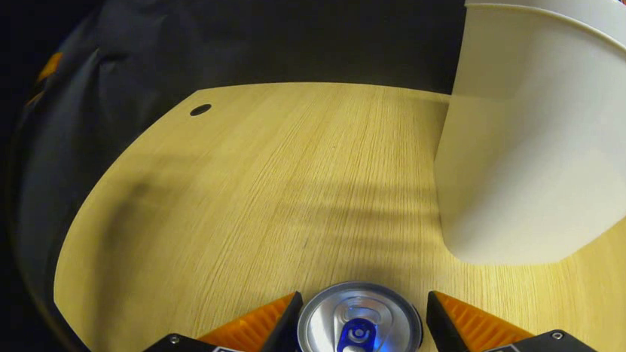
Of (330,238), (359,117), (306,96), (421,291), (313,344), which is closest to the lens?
(313,344)

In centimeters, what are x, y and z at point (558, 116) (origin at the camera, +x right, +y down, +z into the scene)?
(11.7, -3.9, 6.9)

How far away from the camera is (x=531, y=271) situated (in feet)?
0.528

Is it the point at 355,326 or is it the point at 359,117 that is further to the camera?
the point at 359,117

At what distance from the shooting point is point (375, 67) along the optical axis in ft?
1.436

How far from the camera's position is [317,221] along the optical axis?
9.87 inches

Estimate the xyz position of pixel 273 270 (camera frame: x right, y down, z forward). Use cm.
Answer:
(-4.1, 10.0, 21.4)

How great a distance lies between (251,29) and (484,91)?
1.559 feet

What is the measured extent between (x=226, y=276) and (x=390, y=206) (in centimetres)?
19.4

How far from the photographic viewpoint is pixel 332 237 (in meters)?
0.234

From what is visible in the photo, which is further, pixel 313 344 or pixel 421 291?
pixel 421 291

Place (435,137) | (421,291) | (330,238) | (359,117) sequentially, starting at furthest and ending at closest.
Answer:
(359,117) → (435,137) → (330,238) → (421,291)

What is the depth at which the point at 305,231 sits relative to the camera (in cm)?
24.3

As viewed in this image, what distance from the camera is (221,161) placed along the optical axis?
1.122 feet

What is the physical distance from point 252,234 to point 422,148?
26.0cm

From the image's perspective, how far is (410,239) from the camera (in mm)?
221

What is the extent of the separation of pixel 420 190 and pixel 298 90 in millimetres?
356

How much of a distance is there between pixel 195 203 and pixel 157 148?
0.729ft

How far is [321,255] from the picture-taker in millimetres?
221

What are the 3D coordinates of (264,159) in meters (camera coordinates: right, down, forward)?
(-0.068, -0.027, 0.334)

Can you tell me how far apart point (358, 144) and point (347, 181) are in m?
0.080

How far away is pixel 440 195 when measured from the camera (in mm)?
244

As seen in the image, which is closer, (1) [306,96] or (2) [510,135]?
(2) [510,135]
